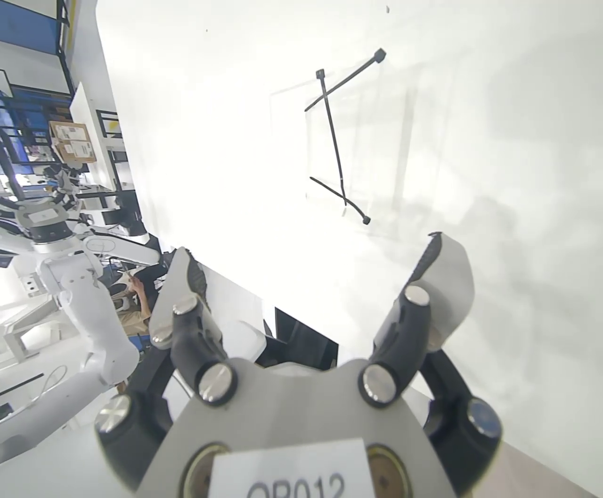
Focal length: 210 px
depth at the spot at <91, 315> (inches): 22.4
real distance the spot at <550, 100> to the spot at <488, 374> (inches): 6.7
the spot at <138, 128> ↔ the spot at <338, 173> distance (inches): 22.6
farther object (the spot at <338, 173> | the spot at <387, 151>): spot at <338, 173>
the spot at <550, 100> depth (from camera) (inches): 4.1
depth to the spot at <488, 374> (inches): 5.8
the spot at <138, 128> camera distance (inches): 19.8
range to the spot at <91, 446> (inches): 13.2
